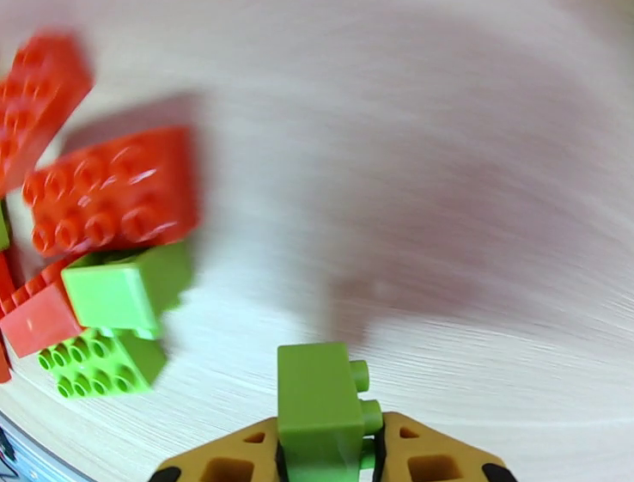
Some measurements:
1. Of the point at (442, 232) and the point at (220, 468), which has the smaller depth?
The point at (220, 468).
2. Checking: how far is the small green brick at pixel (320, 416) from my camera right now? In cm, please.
7.4cm.
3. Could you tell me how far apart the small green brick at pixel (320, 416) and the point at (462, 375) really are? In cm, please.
7.1cm.
